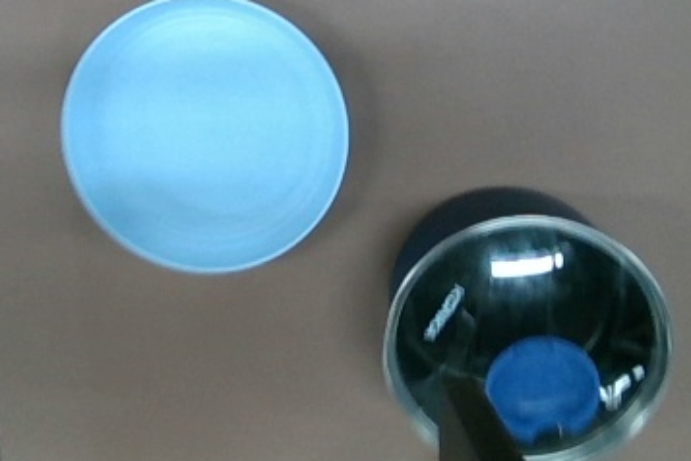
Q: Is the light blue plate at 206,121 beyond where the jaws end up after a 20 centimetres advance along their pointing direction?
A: Yep.
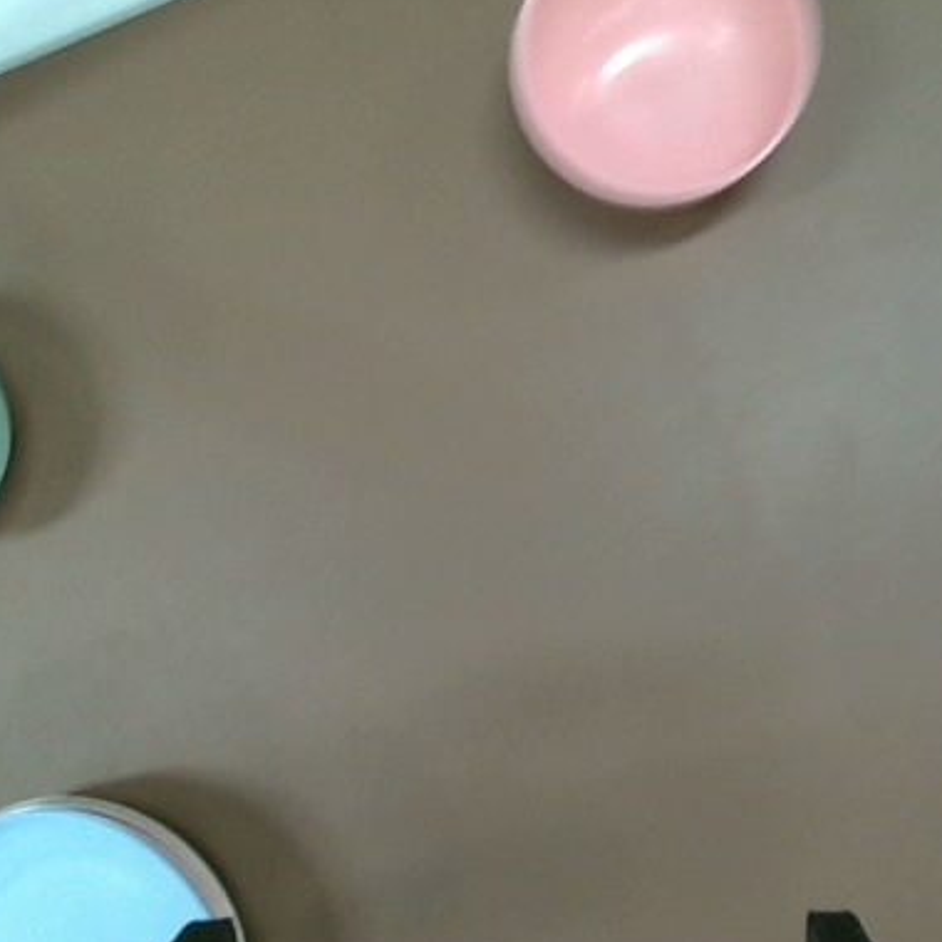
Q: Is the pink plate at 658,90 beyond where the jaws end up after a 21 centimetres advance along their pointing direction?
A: Yep.
